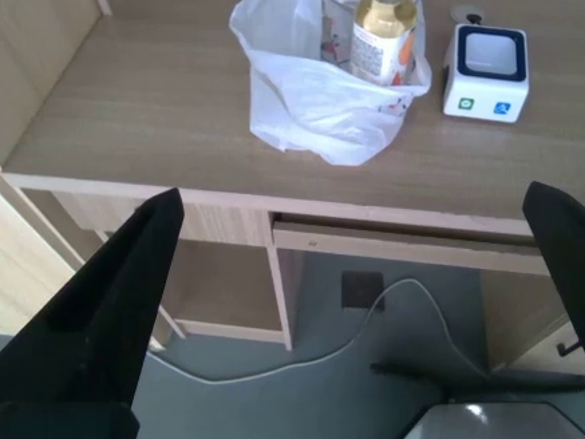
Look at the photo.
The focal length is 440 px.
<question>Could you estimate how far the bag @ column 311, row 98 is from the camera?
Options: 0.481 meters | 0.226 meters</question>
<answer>0.481 meters</answer>
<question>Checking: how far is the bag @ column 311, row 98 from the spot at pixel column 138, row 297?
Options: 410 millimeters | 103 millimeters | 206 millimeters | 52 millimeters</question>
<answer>410 millimeters</answer>
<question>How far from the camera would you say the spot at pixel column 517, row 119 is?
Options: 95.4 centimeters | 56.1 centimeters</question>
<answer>56.1 centimeters</answer>
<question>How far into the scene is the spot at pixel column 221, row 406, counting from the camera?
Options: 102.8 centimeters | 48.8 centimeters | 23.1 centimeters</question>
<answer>102.8 centimeters</answer>
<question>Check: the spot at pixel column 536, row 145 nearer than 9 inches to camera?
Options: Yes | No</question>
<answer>No</answer>
